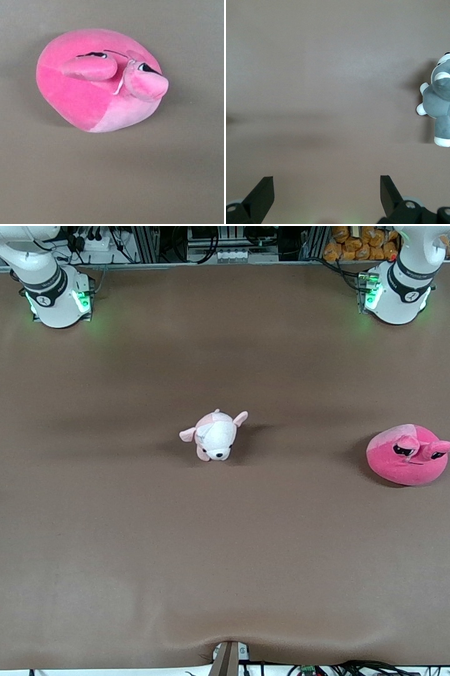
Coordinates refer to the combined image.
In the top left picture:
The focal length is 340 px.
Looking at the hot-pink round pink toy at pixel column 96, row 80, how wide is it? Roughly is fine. 16 cm
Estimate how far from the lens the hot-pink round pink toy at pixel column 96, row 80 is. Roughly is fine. 39 cm
